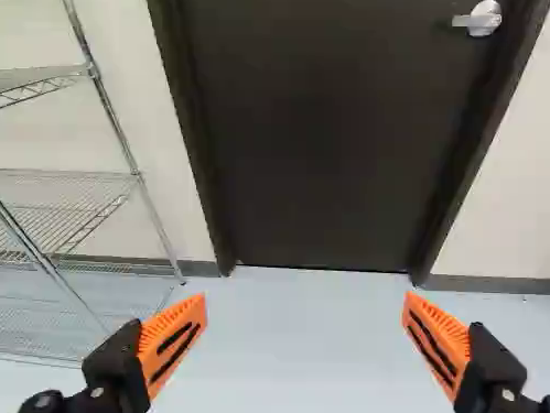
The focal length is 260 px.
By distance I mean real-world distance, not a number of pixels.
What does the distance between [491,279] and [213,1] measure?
5.128ft

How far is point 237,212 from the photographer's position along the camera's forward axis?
4.061 ft

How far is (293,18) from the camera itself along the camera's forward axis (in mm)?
813

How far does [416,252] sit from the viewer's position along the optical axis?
4.066ft

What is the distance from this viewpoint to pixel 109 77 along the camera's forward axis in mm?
998

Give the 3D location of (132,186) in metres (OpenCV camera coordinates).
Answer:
(-0.595, -0.077, 1.185)

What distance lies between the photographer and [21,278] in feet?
4.60

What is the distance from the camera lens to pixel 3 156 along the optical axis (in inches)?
48.11

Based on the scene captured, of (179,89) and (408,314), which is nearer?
(408,314)

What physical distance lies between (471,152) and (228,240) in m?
1.06

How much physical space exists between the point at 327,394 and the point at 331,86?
1045 millimetres

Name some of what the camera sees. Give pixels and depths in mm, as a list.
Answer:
- silver lever handle (478, 19): 690 mm

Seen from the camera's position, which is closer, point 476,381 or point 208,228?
point 476,381

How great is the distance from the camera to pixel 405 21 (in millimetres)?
773

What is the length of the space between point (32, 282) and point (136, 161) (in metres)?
0.89

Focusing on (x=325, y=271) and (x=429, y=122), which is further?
(x=325, y=271)

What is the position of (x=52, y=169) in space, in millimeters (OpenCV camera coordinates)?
(-945, -152, 1228)

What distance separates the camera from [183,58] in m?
0.89
